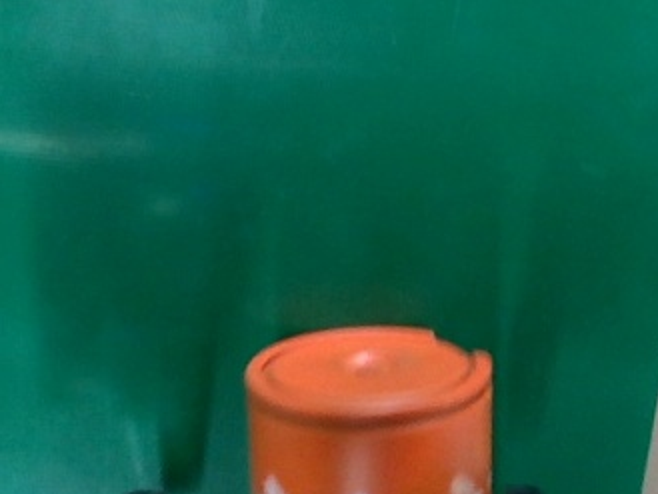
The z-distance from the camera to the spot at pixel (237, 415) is 16.5 cm.
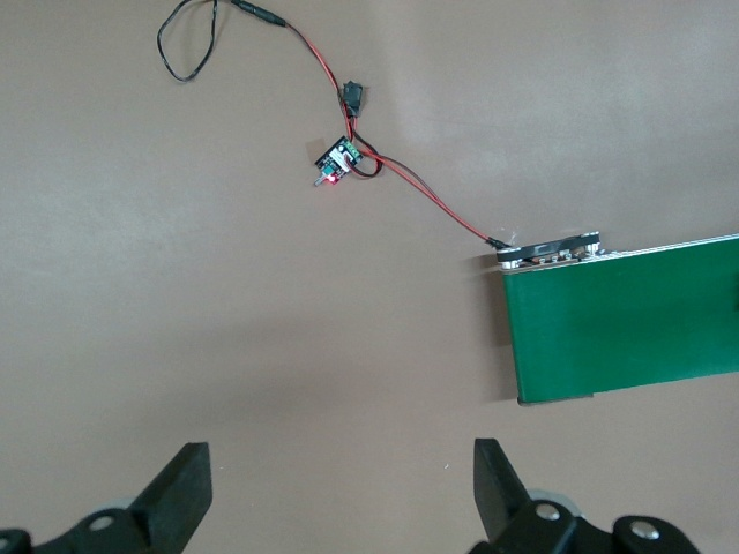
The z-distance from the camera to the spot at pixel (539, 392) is 50.1 cm.
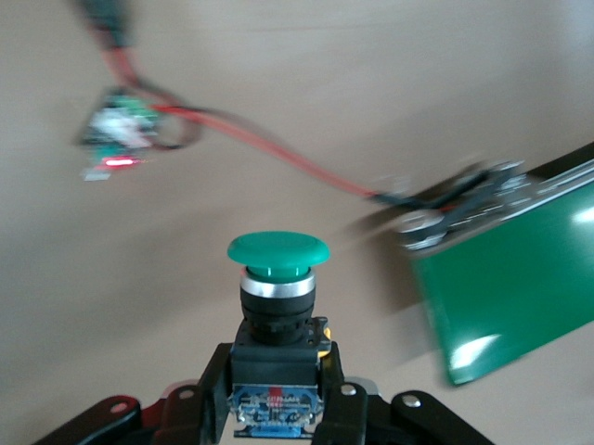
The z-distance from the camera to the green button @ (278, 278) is 13.0 cm.
